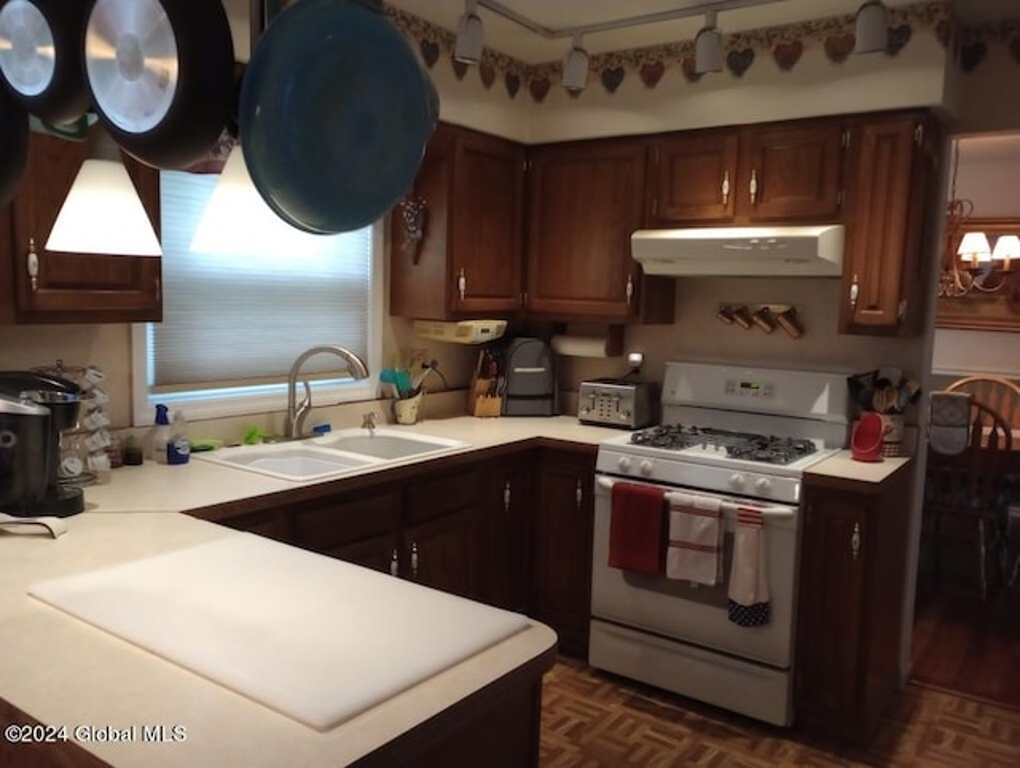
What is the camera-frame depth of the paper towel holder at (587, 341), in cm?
389.3
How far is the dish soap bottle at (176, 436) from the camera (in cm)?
268.6
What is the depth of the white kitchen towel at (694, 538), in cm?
296.5
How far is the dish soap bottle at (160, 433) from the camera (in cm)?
269.5
